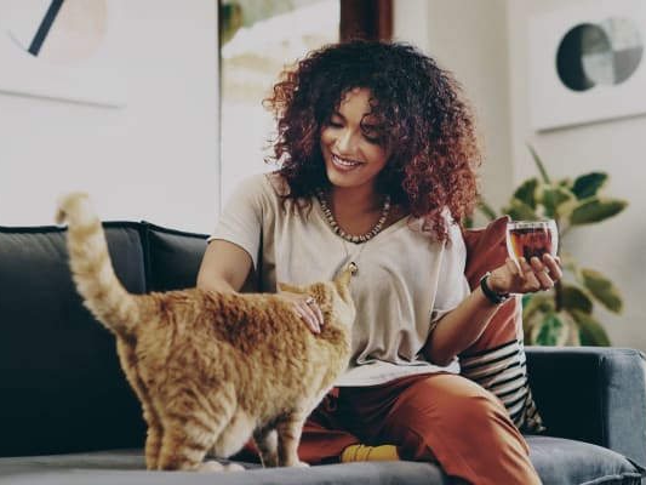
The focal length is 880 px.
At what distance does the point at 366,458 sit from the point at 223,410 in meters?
0.45

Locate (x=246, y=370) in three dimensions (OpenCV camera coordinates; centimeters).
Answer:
(-11, 18, 125)

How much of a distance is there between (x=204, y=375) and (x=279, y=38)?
2226mm

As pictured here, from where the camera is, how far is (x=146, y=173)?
2.62 metres

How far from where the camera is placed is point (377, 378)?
5.41ft

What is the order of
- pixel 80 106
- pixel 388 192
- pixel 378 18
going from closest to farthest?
1. pixel 388 192
2. pixel 80 106
3. pixel 378 18

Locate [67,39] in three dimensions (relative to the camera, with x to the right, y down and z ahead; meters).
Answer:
(-0.71, -0.56, 2.45)

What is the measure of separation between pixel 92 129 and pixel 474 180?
1164 millimetres

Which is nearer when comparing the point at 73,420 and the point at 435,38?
the point at 73,420

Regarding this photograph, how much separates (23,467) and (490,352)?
3.09 ft

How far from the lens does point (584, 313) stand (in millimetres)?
3334

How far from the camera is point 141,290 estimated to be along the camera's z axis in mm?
1928

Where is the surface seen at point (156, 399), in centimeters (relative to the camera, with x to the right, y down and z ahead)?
(-23, 22, 122)

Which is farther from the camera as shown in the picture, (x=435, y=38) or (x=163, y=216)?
(x=435, y=38)

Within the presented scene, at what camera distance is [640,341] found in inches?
135

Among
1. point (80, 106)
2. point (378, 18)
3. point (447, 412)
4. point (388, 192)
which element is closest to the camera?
point (447, 412)

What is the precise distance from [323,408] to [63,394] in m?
0.51

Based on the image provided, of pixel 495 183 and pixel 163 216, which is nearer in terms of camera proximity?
pixel 163 216

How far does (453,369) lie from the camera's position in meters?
1.81

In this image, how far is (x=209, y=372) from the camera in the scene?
3.98ft

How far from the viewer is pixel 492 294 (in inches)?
64.6

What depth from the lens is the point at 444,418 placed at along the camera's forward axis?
1.52m

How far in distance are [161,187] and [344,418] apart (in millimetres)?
1215
